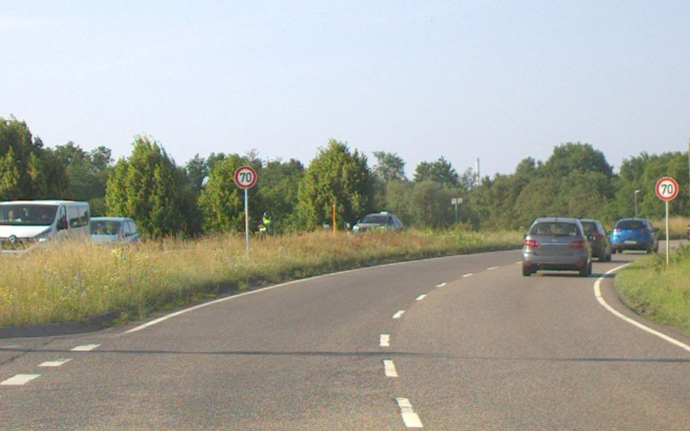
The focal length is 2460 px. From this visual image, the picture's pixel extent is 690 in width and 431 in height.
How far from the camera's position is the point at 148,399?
67.8 ft

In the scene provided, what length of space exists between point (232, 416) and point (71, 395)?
2428mm

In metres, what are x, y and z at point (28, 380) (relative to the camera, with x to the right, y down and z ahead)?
(-2.98, 1.54, 23.06)

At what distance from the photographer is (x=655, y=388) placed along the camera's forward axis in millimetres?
23138

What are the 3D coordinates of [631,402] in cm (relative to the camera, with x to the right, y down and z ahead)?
(247, 160, 2136)

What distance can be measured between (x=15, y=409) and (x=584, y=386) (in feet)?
20.0

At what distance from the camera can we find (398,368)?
2541 cm

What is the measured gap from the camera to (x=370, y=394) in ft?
71.9

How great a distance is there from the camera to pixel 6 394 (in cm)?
2119

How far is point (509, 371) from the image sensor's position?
83.7 ft

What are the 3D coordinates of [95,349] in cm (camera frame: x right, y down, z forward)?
(-291, 155, 2861)

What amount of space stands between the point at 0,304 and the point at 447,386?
995 centimetres

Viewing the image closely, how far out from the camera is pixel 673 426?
61.9ft

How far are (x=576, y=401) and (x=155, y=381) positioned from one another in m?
4.25

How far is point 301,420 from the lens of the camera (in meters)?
19.0

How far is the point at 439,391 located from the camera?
2221 centimetres

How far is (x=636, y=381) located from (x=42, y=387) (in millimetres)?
5972
